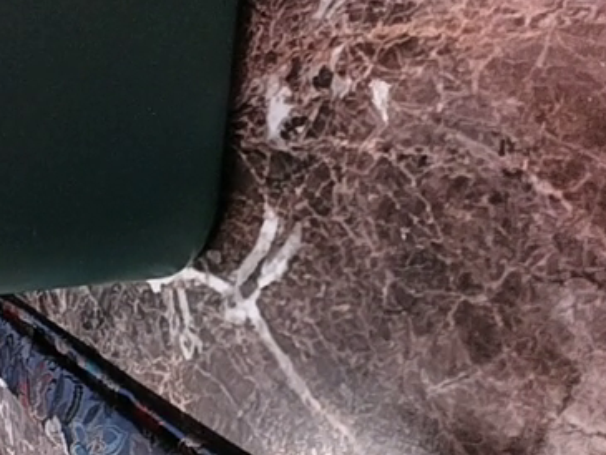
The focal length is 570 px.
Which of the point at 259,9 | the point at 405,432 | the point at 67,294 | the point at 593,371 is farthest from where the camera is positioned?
the point at 67,294

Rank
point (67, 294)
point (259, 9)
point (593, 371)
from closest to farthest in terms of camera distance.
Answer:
1. point (593, 371)
2. point (259, 9)
3. point (67, 294)

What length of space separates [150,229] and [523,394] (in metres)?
0.09

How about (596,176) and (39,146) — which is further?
(39,146)

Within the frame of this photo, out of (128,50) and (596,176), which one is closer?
(596,176)

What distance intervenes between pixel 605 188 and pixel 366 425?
0.06 m

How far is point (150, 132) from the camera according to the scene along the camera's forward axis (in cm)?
12.1

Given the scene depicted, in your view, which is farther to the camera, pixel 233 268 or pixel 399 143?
pixel 233 268

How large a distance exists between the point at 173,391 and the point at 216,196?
6.2 centimetres

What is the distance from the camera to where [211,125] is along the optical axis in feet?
0.44

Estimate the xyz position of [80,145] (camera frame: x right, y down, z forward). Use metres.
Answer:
(-0.045, -0.017, 0.109)

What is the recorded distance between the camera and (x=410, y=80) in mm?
105

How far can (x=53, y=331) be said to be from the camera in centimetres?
23.3

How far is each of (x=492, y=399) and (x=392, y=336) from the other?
2.4cm

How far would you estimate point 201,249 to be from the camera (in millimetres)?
144

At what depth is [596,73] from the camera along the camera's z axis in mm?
79

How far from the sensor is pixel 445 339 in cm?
9.7

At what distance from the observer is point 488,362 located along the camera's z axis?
90 millimetres

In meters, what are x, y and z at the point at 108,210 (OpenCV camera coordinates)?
(-0.041, -0.004, 0.117)

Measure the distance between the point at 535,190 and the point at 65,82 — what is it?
8.9 cm

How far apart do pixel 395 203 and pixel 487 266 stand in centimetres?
2.3

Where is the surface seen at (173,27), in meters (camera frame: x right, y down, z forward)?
(-0.028, -0.046, 0.122)

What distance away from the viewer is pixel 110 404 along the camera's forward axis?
0.17 meters
